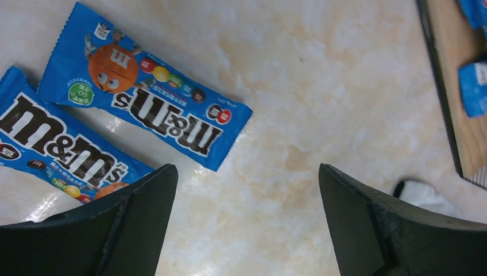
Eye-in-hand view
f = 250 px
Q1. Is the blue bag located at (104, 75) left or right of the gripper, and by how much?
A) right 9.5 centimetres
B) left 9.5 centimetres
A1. B

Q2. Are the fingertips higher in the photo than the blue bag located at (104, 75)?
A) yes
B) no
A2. B

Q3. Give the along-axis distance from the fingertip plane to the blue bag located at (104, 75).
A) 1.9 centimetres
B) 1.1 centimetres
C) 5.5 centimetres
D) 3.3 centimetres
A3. C

